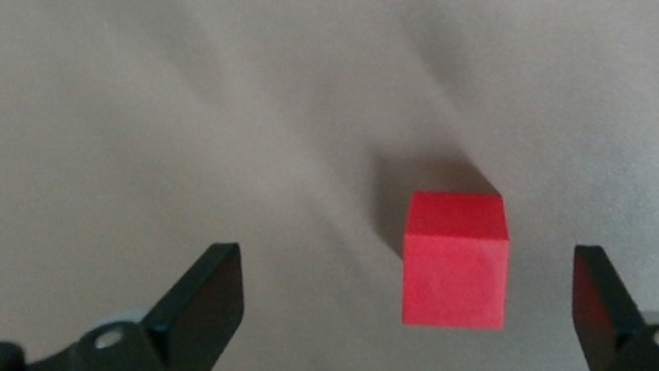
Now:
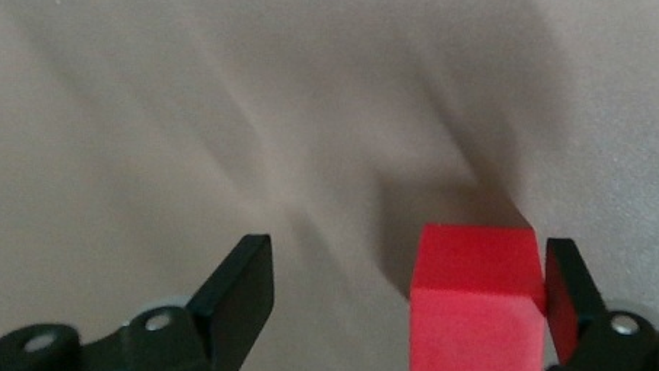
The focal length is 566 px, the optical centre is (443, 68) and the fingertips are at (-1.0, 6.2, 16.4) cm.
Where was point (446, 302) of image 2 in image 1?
[432, 245]
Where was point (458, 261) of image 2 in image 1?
[441, 216]
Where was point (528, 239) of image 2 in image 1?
[496, 201]
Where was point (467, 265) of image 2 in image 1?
[448, 219]
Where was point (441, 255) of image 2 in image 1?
[427, 212]
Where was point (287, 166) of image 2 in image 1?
[288, 143]
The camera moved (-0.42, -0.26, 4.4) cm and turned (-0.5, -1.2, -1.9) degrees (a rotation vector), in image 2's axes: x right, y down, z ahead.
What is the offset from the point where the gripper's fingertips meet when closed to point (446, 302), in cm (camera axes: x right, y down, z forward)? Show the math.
Same point in image 1: (432, 245)
Lens distortion: small
With the camera's turn undone = (432, 245) rotated by (0.5, 1.2, 1.9) degrees = (438, 239)
Parallax in y = 239 - 302 = -63 px
Pixels from centre = 239 - 68 = 171 px
Depth = (focal length × move down - pixels from centre × move ahead) / parallax = (566 × (-0.26) - 171 × 4.4) / (-63) = (-147.16 - 752.4) / (-63) = -899.56 / (-63) = 14.3 cm
Right of the camera = (x - centre x) × depth / focal length = (446 - 443) × 14.3 / 566 = 0.1 cm
Down from the camera = (y - centre y) × depth / focal length = (302 - 68) × 14.3 / 566 = 5.9 cm
Offset = (right, down, depth) - fingertips = (0.1, 5.9, 14.3) - (-1.0, 6.2, 16.4) = (1.1, -0.3, -2.1) cm
Would the fingertips close on that exact spot? yes
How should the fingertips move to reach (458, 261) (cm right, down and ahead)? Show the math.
Same point in image 1: (441, 216)
Lens distortion: small
With the camera's turn undone = (441, 216) rotated by (0.5, 1.2, 1.9) degrees = (448, 211)
Parallax in y = 211 - 261 = -50 px
Pixels from centre = 211 - 68 = 143 px
Depth = (focal length × move down - pixels from centre × move ahead) / parallax = (566 × (-0.26) - 143 × 4.4) / (-50) = (-147.16 - 629.2) / (-50) = -776.36 / (-50) = 15.5 cm
Right of the camera = (x - centre x) × depth / focal length = (458 - 443) × 15.5 / 566 = 0.4 cm
Down from the camera = (y - centre y) × depth / focal length = (261 - 68) × 15.5 / 566 = 5.3 cm
Offset = (right, down, depth) - fingertips = (0.4, 5.3, 15.5) - (-1.0, 6.2, 16.4) = (1.4, -0.9, -0.9) cm
Would the fingertips close on that exact spot? yes
